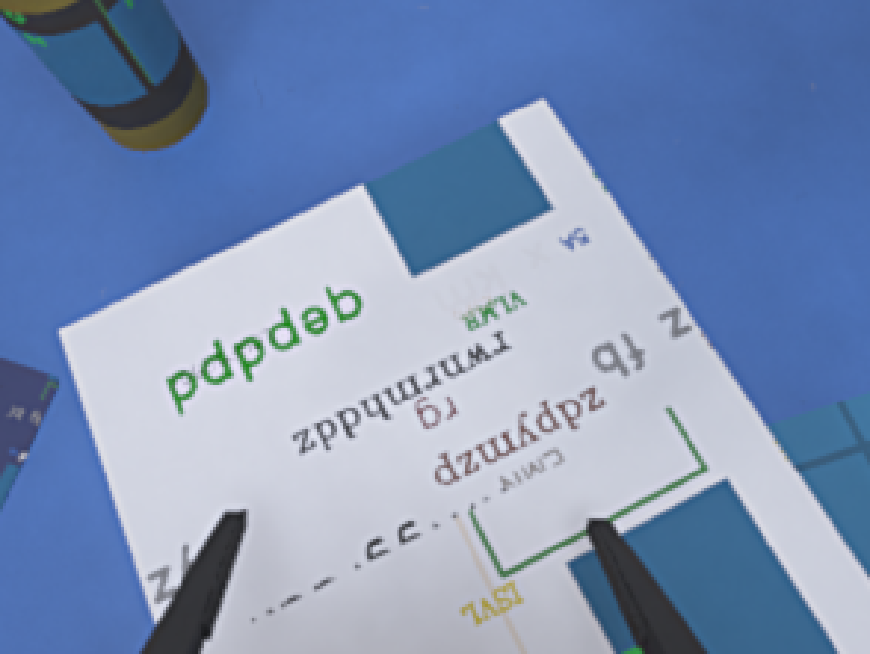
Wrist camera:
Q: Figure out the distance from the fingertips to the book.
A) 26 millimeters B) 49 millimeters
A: A
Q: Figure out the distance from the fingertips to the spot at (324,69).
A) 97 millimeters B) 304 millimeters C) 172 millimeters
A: C
